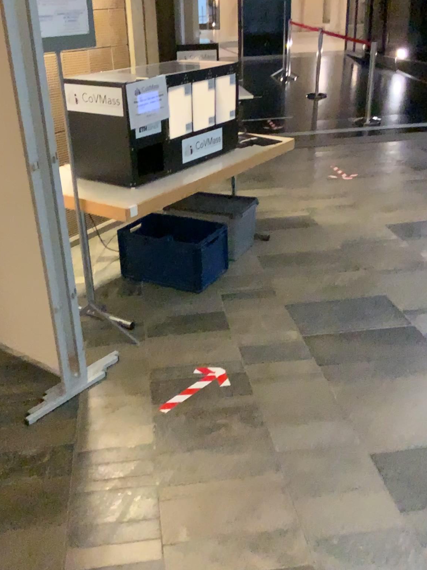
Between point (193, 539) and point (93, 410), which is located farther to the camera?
point (93, 410)

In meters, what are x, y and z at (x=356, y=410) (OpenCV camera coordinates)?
(0.59, 0.52, 2.49)

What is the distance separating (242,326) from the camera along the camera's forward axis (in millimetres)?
3146

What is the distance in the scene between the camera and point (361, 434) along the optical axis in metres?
2.35

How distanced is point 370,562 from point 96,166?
2.17m

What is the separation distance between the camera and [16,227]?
2357mm

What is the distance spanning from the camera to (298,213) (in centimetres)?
470

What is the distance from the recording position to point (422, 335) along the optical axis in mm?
3016

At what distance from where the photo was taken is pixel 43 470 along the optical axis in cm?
221

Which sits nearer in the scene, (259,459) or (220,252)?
(259,459)

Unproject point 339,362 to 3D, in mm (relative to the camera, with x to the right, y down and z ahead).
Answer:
(593, 364, 2809)

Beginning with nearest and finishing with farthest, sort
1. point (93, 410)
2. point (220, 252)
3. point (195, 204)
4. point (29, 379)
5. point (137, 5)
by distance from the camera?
point (93, 410) → point (29, 379) → point (220, 252) → point (195, 204) → point (137, 5)

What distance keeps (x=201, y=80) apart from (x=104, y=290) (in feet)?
4.41

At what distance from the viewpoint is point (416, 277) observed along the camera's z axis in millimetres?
3621

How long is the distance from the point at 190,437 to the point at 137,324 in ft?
3.18

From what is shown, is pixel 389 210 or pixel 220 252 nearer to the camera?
pixel 220 252

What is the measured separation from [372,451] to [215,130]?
6.77ft

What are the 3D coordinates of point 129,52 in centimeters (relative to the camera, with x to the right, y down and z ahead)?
(-64, -176, 437)

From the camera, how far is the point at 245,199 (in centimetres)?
400

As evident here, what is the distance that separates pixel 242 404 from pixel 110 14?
3075 mm

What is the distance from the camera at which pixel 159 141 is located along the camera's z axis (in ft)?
10.1

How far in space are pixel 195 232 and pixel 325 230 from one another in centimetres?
118

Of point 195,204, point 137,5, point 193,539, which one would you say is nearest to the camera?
point 193,539
